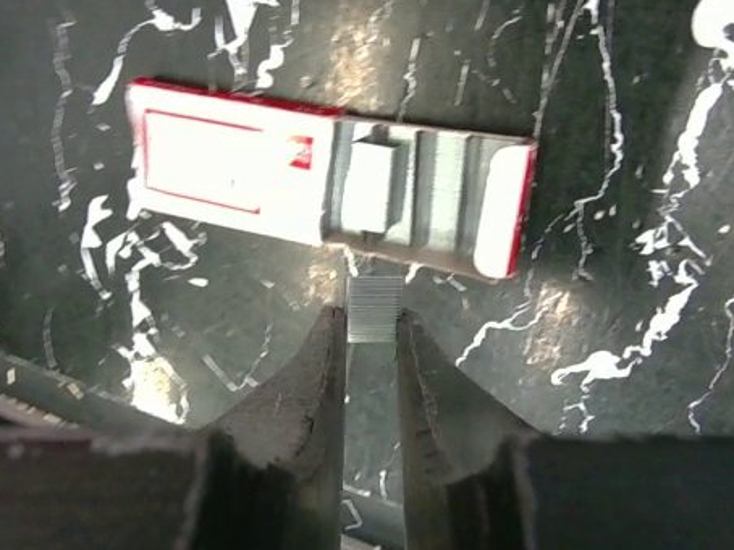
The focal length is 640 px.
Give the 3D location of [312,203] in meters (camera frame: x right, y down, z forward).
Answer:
(-0.016, -0.021, 0.186)

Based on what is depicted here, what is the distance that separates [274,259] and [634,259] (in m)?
0.111

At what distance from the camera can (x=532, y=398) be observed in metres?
0.198

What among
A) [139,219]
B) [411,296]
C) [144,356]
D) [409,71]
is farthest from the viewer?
[144,356]

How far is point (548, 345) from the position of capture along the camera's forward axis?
0.190 m

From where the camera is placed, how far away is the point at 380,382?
0.215m

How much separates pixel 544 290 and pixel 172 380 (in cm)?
14.4

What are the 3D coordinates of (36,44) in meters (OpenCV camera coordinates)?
(-0.111, -0.077, 0.211)

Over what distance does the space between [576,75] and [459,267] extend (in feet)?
0.200

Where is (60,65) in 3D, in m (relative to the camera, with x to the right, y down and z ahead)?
(-0.103, -0.070, 0.210)

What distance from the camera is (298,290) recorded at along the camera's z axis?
21.2 centimetres

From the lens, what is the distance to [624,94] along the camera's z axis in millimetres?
159

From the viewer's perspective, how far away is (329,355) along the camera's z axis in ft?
0.374

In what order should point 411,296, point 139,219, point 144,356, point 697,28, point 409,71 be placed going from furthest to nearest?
point 144,356 > point 139,219 > point 411,296 > point 409,71 > point 697,28

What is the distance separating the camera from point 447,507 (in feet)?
0.158

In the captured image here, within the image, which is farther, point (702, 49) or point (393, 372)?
point (393, 372)

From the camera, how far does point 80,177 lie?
22.4 centimetres

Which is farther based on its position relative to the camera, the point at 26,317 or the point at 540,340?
the point at 26,317

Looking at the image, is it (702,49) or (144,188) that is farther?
(144,188)

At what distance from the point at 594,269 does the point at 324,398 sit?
111 millimetres

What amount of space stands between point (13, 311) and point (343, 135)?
0.167 metres

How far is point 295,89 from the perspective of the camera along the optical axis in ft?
0.614

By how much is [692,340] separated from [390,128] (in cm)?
10.4
